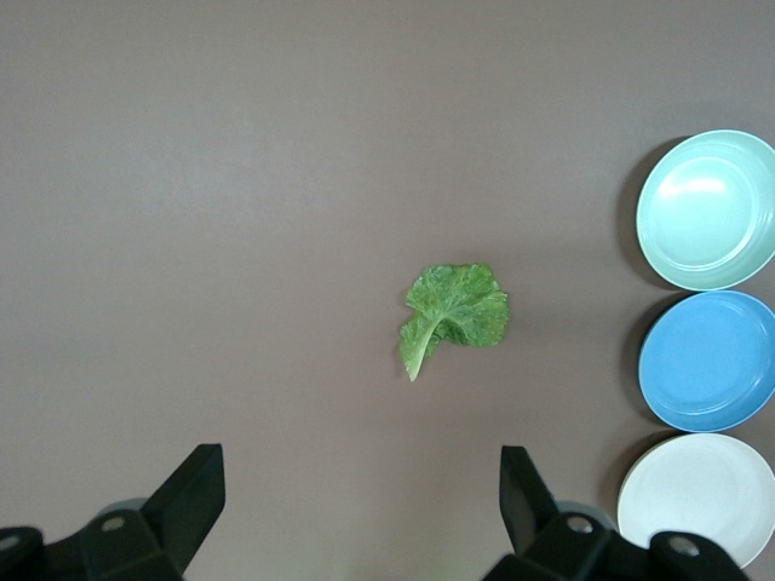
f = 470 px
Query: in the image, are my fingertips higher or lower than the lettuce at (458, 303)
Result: Lower.
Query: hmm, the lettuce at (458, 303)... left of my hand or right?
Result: Right.
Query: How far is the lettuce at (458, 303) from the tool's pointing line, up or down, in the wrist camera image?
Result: 0.6 in up.
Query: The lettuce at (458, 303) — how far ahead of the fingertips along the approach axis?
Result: 17.3 in.
